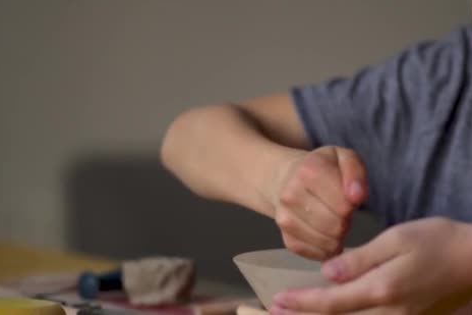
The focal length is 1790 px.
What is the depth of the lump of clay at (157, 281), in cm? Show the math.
Edges: (122, 282), (195, 277)
Real size ≈ 6.8 cm
Size in pixels = √((195 - 122)² + (282 - 277)²) = 73 px
Depth = focal length · real size / size in pixels = 1790 · 6.8 / 73 = 166.7 cm
